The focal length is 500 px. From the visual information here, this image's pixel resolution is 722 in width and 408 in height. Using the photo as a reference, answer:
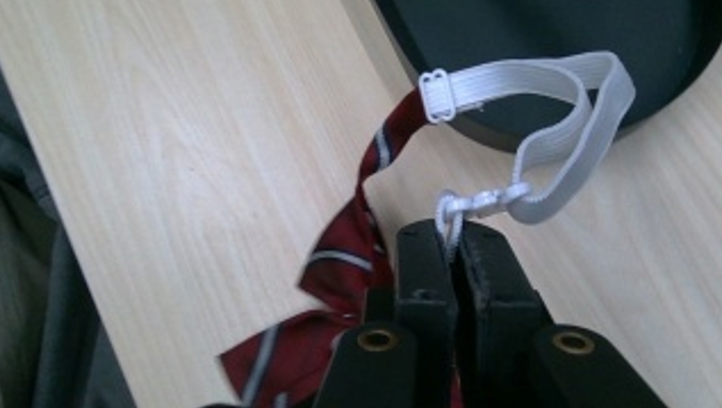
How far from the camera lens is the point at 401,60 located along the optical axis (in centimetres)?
25.4

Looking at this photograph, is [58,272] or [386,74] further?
[58,272]

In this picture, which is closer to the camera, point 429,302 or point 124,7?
point 429,302

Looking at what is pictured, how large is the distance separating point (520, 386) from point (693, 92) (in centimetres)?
22.6

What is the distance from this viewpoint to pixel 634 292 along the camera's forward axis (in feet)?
0.73

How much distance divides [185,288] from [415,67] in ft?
0.53

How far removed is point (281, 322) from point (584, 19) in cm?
21.3

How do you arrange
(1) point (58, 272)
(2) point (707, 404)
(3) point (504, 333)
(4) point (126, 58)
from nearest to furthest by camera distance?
(3) point (504, 333) < (2) point (707, 404) < (4) point (126, 58) < (1) point (58, 272)

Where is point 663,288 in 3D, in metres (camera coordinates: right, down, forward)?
(0.142, 0.039, 0.220)

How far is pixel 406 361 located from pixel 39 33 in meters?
0.32

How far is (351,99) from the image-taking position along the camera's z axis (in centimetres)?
25.9

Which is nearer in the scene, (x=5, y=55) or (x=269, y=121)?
(x=269, y=121)

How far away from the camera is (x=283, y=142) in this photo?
0.26m

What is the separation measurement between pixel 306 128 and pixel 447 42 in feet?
0.28

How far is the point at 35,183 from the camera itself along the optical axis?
0.36 meters

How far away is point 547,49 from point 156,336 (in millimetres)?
245

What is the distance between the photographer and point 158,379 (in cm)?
25.3

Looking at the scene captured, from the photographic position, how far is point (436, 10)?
257mm

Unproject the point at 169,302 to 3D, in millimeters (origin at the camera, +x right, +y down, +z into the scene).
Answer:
(-97, 50, 258)

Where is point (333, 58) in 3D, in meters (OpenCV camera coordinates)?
(-0.014, -0.076, 0.264)

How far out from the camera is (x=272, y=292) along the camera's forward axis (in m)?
0.25

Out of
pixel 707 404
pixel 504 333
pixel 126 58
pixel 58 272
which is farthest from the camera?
pixel 58 272

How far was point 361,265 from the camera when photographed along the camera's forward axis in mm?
226
